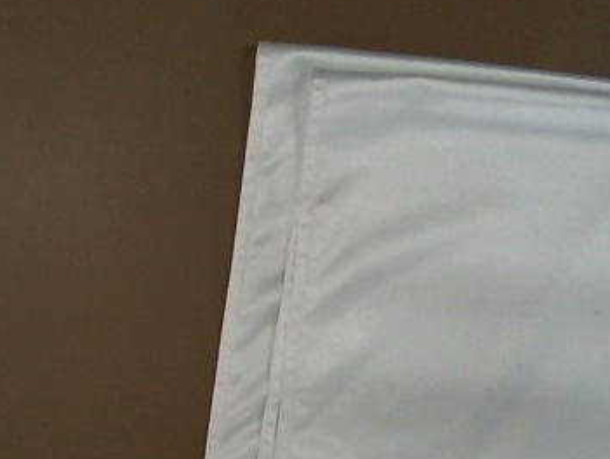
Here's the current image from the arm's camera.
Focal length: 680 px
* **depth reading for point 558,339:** 54.5 cm
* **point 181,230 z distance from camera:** 51.9 cm
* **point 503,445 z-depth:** 54.1 cm
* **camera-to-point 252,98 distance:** 52.2 cm
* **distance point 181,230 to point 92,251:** 7.1 cm
